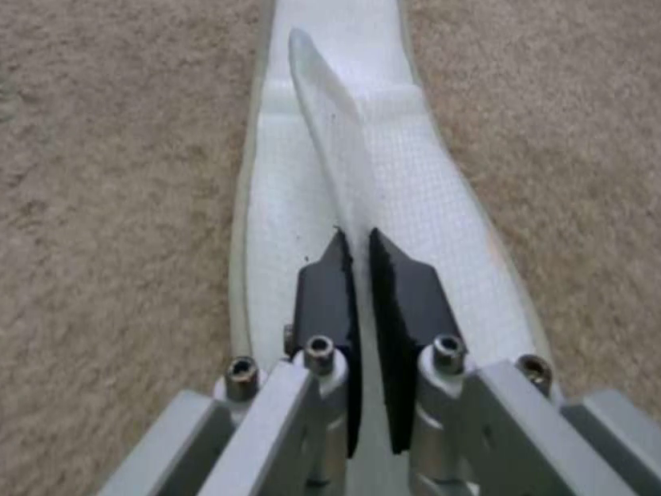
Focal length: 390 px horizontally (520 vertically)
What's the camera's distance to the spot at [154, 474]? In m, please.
0.062 m.
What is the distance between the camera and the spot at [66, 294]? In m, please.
0.161 m.
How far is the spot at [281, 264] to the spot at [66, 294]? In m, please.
0.090 m.
